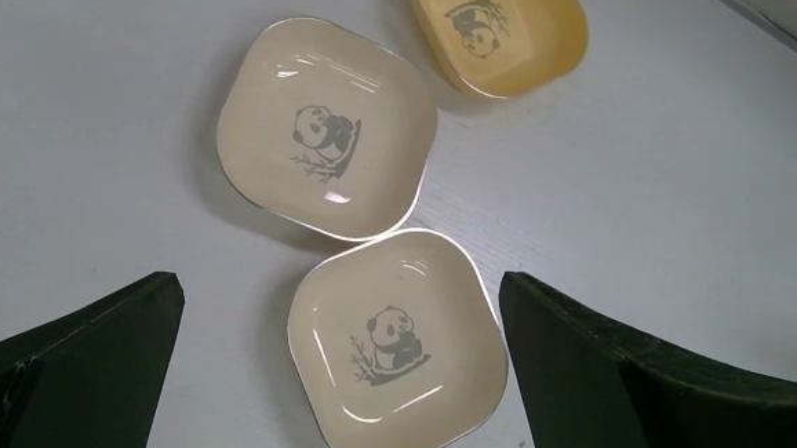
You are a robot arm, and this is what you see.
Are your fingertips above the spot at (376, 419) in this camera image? Yes.
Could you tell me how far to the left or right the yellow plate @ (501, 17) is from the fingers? Right: 12.8 cm.
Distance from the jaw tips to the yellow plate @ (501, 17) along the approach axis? 34.3 cm.
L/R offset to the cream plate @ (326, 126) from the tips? Left: 1.8 cm.
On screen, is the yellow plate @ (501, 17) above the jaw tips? Yes.
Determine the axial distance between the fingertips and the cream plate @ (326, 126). 22.2 cm.
